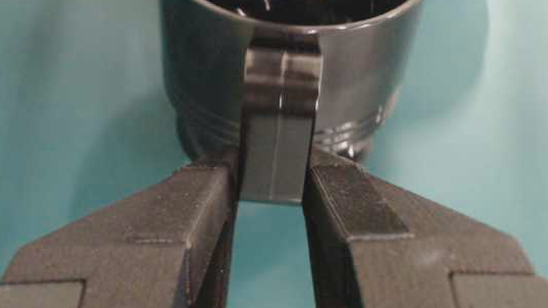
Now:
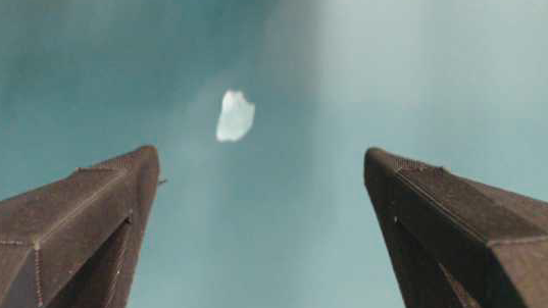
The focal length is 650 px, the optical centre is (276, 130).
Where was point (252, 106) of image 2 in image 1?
out of view
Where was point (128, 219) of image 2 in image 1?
on the gripper
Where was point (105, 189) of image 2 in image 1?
on the gripper
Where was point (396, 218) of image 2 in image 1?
on the gripper
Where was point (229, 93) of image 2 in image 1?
out of view
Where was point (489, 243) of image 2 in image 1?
on the gripper
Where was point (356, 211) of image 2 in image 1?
out of view
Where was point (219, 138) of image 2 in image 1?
out of view
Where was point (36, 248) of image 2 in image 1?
on the gripper
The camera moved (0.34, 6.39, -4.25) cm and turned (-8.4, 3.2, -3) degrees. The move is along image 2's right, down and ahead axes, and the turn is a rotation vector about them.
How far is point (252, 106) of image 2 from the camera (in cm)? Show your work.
Same point in image 1: out of view, so can't triangulate
Depth ≈ 23.7 cm
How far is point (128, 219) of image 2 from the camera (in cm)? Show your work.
Same point in image 1: it moves with the camera, so can't triangulate
Depth ≈ 13.0 cm
